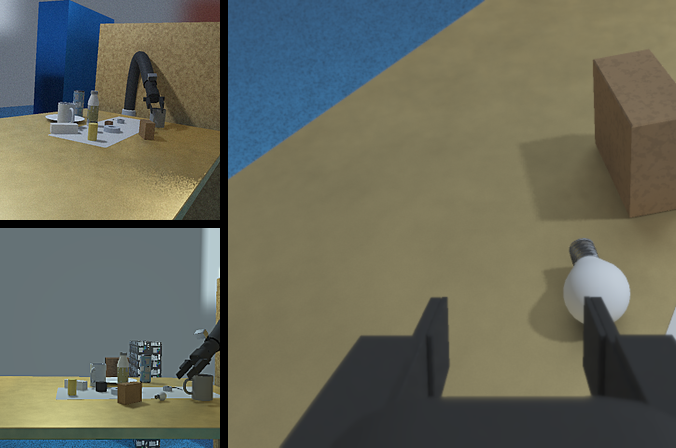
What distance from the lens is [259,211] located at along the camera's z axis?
392mm

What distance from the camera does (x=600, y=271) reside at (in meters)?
0.25

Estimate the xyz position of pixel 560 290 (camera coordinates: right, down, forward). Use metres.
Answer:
(0.057, 0.035, 0.286)

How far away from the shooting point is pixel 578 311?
0.823 feet

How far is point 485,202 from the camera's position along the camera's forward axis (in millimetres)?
352

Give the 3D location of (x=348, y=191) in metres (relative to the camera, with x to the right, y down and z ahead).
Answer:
(-0.070, -0.022, 0.390)

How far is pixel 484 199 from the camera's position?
355 millimetres

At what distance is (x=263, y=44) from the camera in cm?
269.5

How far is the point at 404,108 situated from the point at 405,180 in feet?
0.33

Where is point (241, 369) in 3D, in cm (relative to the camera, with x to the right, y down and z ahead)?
(-10.5, 7.3, 29.2)

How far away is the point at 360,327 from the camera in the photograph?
0.972ft

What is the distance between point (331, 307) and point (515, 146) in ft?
0.56

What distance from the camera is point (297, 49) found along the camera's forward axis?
2571 millimetres

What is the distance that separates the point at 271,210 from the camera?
391 mm

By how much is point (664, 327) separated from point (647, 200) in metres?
0.08
